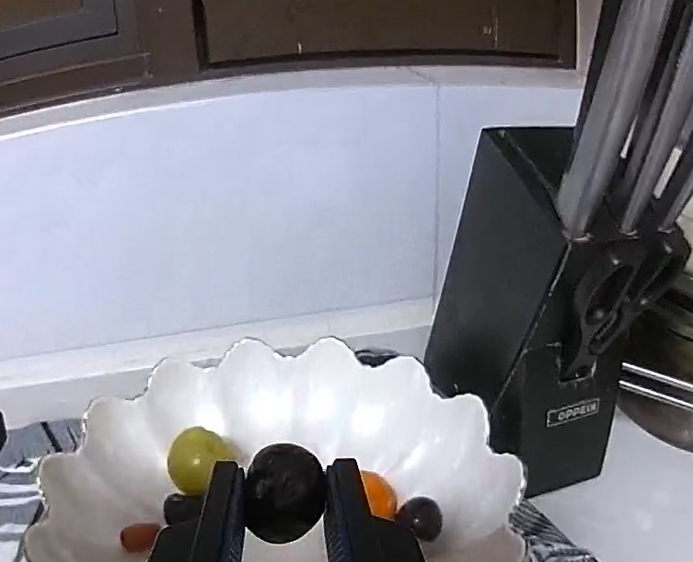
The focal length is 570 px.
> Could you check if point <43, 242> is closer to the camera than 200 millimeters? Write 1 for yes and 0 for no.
0
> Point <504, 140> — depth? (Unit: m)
0.321 meters
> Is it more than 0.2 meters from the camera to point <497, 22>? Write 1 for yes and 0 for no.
1
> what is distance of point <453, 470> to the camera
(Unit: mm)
339 millimeters
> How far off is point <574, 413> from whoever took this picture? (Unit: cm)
34.0 centimeters
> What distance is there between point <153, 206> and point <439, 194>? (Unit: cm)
22.7 centimeters
